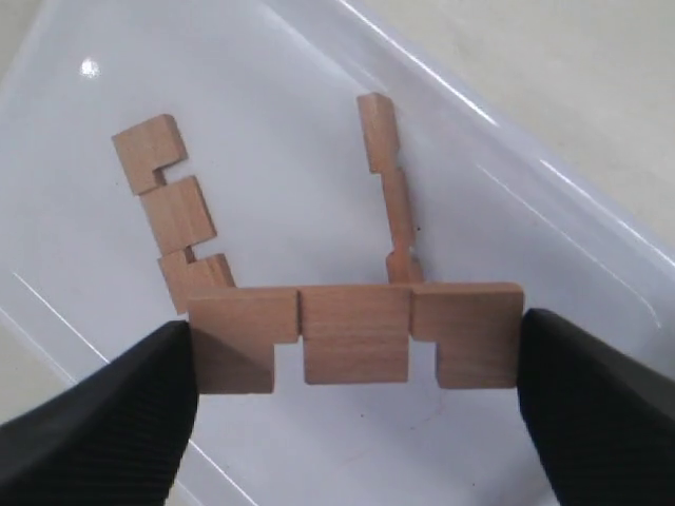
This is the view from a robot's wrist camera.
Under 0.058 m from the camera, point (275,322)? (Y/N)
N

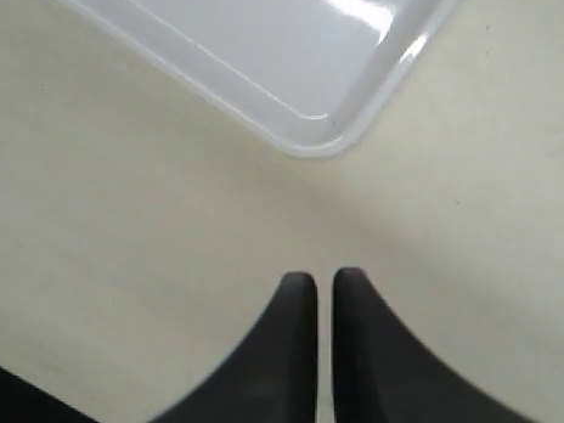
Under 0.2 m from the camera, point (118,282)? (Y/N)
N

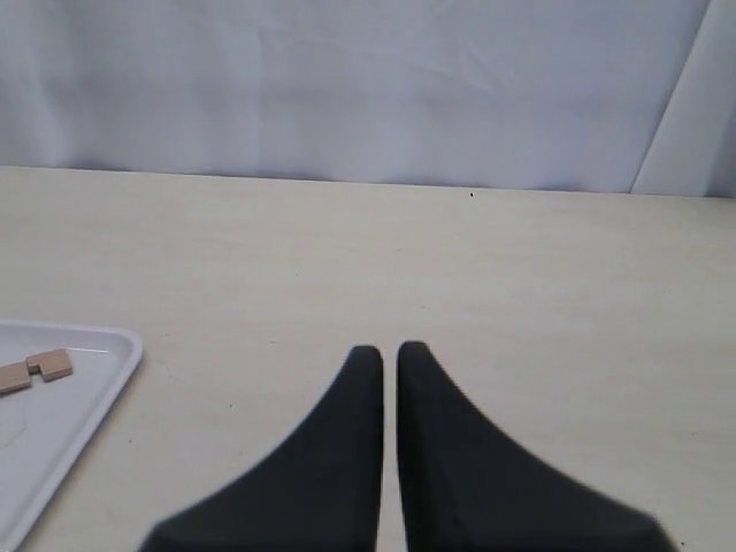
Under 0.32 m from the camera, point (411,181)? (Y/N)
N

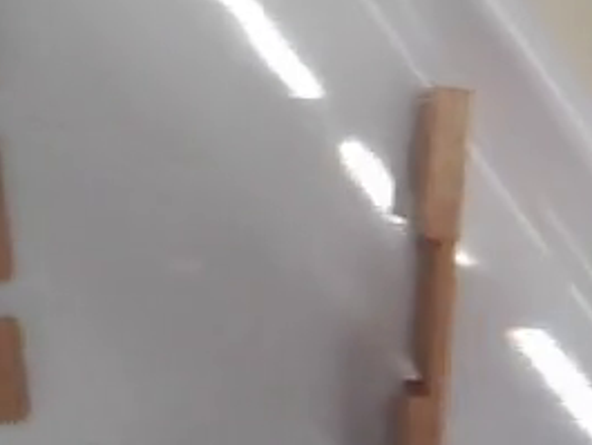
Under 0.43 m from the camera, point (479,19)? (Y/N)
Y

